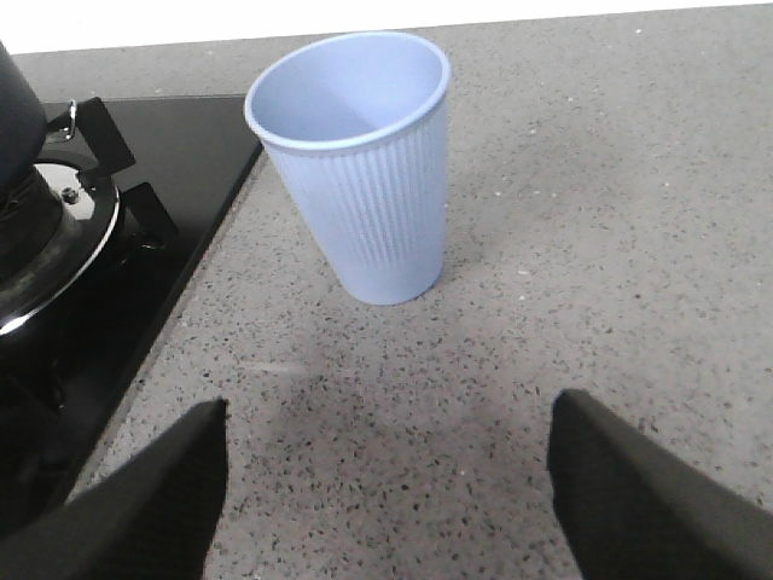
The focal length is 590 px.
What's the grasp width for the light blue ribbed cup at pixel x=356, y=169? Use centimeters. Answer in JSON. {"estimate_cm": 7.1}
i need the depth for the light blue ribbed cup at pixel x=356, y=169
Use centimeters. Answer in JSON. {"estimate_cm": 21.6}
